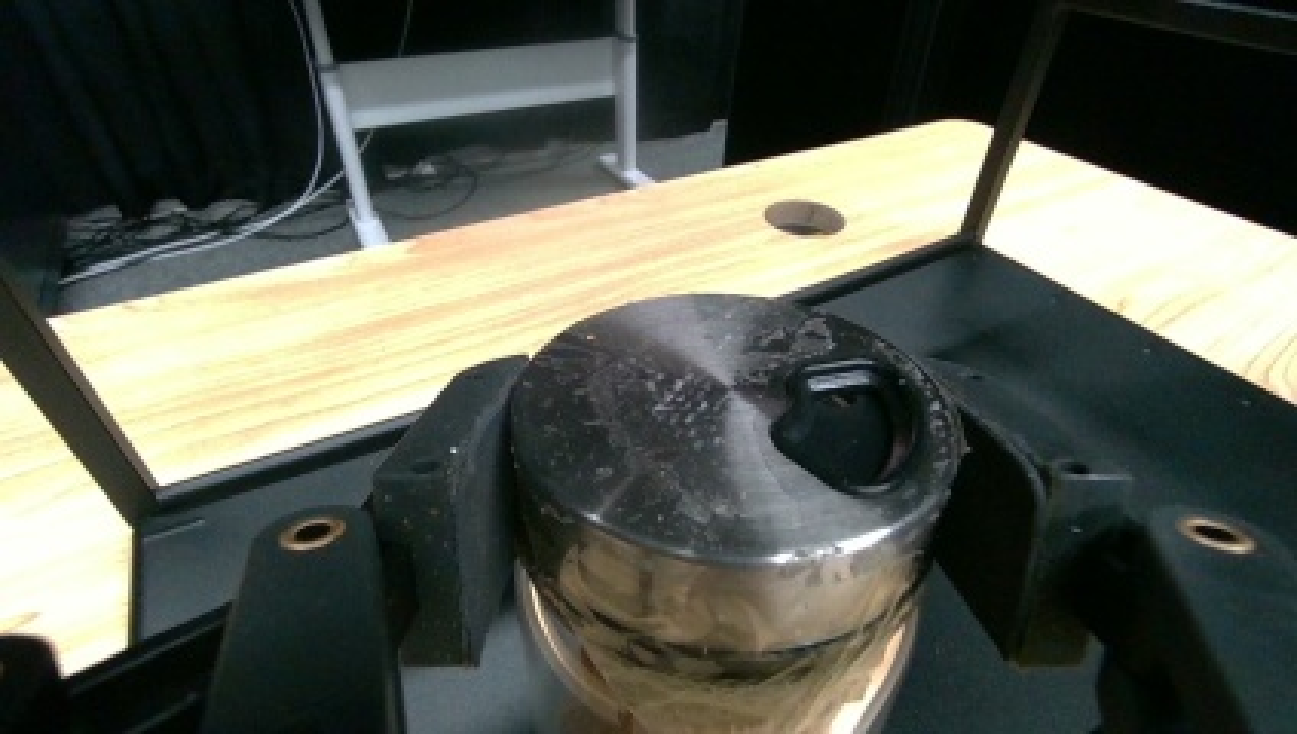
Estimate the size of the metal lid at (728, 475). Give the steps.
Real size ≈ 4.4 cm
Edges: (518, 475), (952, 475)
Size in the image = 952 − 518 = 434 px
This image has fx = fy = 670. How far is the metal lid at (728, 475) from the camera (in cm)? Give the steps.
Distance = focal length × real size ÷ size in the image = 670 × 4.4 ÷ 434 = 6.8 cm
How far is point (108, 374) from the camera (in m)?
0.28
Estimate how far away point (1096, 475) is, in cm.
6.5
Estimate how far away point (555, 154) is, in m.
2.04
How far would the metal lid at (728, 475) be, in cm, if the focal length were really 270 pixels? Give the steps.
Distance = focal length × real size ÷ size in the image = 270 × 4.4 ÷ 434 = 2.7 cm
